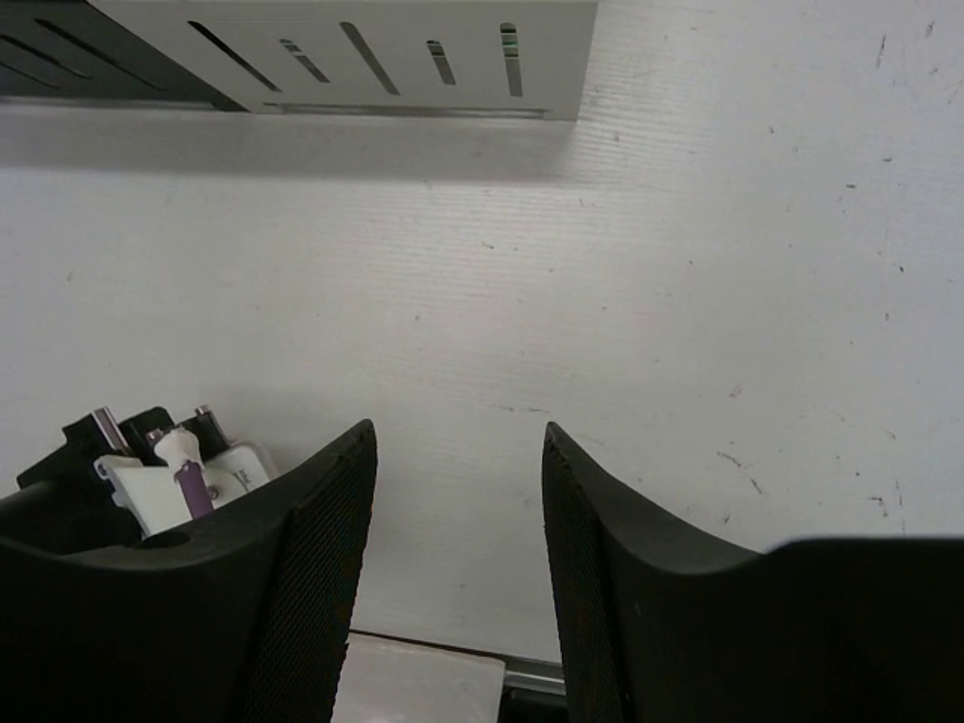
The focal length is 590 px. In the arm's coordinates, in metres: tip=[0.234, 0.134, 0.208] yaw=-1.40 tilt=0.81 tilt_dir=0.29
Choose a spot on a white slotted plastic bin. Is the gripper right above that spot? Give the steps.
White slotted plastic bin: pixel (359, 56)
Where the gripper would land: (514, 370)
Offset right in the image ≈ -0.063 m
Offset up in the image ≈ 0.143 m
Image right, in the arm's axes = (cos(yaw), sin(yaw)) = (cos(-1.40), sin(-1.40)) = (0.170, -0.985)
Image up, in the arm's axes = (-sin(yaw), cos(yaw)) = (0.985, 0.170)
Move = offset right × image right + offset up × image up = -0.063 × (0.170, -0.985) + 0.143 × (0.985, 0.170) = (0.130, 0.086) m
Target = tip + move = (0.234, 0.134) + (0.130, 0.086) = (0.364, 0.220) m
Distance to move = √(0.130² + 0.086²) = 0.156 m
Lined up (within 0.02 m)? 0.156 ≥ 0.02, so no
